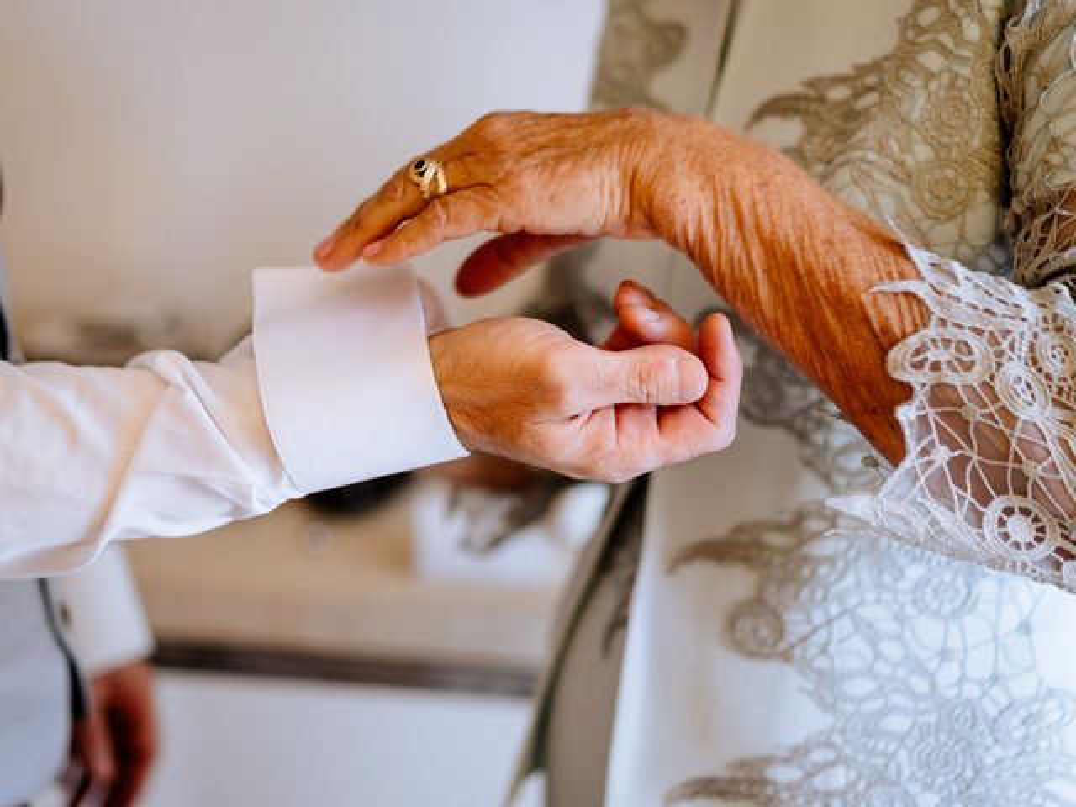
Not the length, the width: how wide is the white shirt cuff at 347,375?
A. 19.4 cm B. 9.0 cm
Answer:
B. 9.0 cm
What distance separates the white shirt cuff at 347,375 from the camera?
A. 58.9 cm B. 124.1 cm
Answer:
A. 58.9 cm
